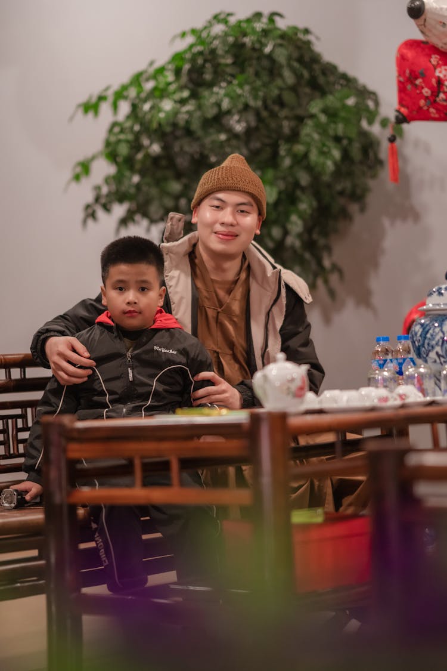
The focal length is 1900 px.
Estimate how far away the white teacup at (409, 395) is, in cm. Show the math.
Edges: (394, 394), (422, 394)
Physical size ≈ 5.3 cm
Size in the image = 422 − 394 = 28 px
Distance from the camera = focal length × physical size ÷ size in the image = 1900 × 5.3 ÷ 28 = 359.6 cm
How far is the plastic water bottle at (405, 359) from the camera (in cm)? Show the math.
Edges: (407, 334), (399, 383)
Physical size ≈ 10.2 cm
Size in the image = √((407 − 399)² + (383 − 334)²) = 50 px
Distance from the camera = focal length × physical size ÷ size in the image = 1900 × 10.2 ÷ 50 = 387.6 cm
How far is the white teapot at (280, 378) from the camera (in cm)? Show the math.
Edges: (280, 352), (280, 411)
Physical size ≈ 10.3 cm
Size in the image = 411 − 352 = 59 px
Distance from the camera = focal length × physical size ÷ size in the image = 1900 × 10.3 ÷ 59 = 331.7 cm
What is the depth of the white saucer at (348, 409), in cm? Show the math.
Edges: (321, 410), (374, 408)
Physical size ≈ 9.7 cm
Size in the image = √((374 − 321)² + (410 − 408)²) = 53 px
Distance from the camera = focal length × physical size ÷ size in the image = 1900 × 9.7 ÷ 53 = 347.7 cm
